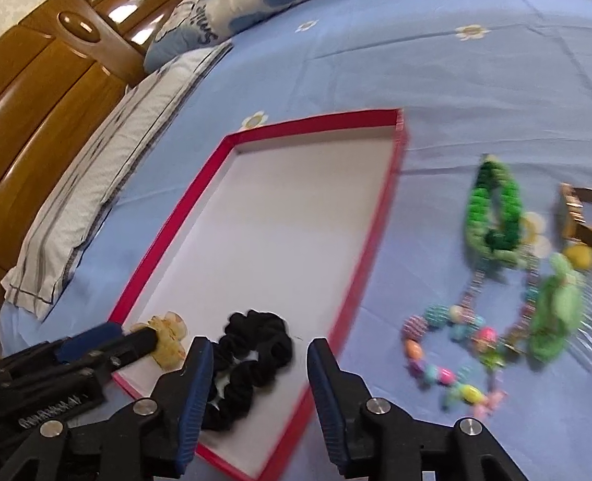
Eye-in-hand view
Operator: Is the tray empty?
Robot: No, it has a black scrunchie and a yellowish item in it.
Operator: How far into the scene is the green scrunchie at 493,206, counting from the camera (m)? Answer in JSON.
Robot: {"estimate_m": 0.173}
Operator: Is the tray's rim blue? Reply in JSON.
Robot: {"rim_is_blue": false, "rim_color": "red"}
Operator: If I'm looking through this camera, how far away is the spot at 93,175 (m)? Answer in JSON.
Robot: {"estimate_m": 0.510}
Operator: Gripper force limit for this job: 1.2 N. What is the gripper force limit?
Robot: 1.2 N
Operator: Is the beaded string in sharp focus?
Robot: No, it looks somewhat blurry.
